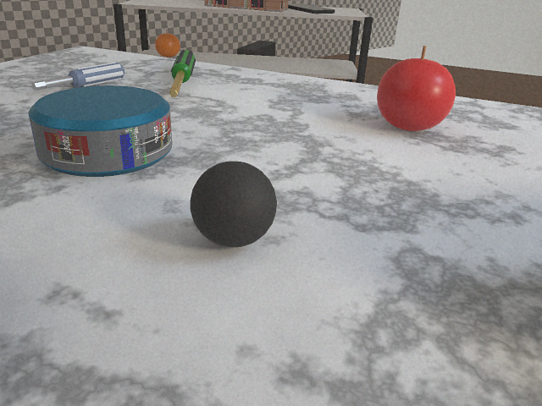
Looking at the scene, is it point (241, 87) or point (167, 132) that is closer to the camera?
point (167, 132)

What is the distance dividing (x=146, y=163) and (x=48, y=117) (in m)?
0.06

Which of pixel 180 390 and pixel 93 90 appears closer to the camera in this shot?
pixel 180 390

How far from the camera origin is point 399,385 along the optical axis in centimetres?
15.2

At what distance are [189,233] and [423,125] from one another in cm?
21.8

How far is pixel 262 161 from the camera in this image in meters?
0.31

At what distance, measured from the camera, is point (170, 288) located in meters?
0.19

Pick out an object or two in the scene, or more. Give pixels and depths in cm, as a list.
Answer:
- can (101, 129): 26.0 cm

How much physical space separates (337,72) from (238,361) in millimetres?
1111

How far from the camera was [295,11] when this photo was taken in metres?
1.13

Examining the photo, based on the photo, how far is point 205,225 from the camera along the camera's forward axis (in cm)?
20.0

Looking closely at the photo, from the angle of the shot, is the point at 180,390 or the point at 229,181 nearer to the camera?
the point at 180,390

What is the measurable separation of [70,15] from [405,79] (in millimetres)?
2803

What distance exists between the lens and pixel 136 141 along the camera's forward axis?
0.27m

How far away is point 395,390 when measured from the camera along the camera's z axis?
0.492 ft

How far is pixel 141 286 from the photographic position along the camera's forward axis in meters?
0.19

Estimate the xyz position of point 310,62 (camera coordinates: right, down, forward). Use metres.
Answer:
(0.109, -0.390, 1.278)

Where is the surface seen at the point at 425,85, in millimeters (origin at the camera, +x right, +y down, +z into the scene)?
(114, -86, 341)
